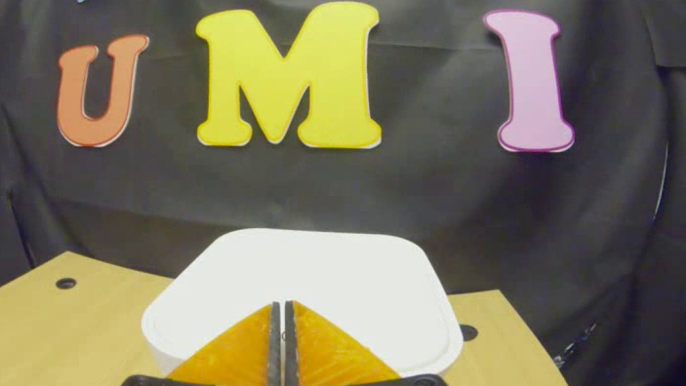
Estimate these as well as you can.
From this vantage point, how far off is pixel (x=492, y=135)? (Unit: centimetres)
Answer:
About 49.6 cm.
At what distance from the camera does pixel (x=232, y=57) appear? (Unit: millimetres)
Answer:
507 mm from the camera.
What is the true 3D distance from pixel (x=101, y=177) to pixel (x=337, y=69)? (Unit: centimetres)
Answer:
Somewhere around 59.2 cm.
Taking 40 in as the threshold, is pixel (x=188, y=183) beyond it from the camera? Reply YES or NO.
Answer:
NO
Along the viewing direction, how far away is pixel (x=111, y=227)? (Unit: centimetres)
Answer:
Approximately 60.0 cm.
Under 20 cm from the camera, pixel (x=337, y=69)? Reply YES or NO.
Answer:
NO
